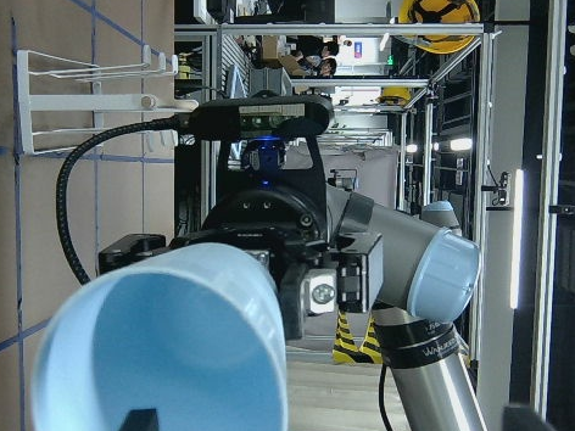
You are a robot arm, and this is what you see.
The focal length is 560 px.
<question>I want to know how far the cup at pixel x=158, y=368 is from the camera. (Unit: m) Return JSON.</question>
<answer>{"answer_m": 0.219}</answer>
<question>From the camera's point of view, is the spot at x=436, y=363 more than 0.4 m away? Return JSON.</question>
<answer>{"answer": true}</answer>
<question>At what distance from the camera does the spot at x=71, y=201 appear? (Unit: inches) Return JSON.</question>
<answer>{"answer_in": 34.2}</answer>
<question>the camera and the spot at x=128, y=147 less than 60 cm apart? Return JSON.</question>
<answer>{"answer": false}</answer>
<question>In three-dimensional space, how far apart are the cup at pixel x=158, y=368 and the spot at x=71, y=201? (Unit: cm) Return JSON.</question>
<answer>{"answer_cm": 71.4}</answer>
